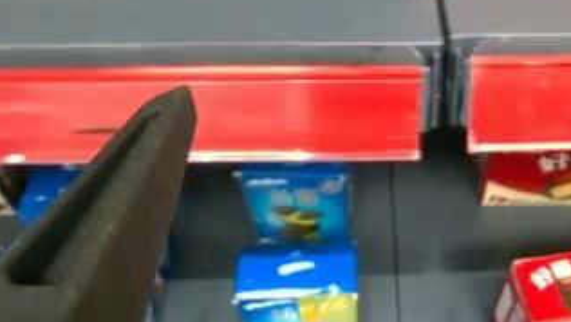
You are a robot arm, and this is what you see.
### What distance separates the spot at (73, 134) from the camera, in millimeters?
254

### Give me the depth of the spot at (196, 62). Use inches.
9.3

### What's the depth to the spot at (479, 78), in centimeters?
22.1

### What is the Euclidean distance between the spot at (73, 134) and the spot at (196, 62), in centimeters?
6.0

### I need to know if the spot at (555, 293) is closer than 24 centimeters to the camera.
No.

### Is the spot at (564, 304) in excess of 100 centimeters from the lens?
No.

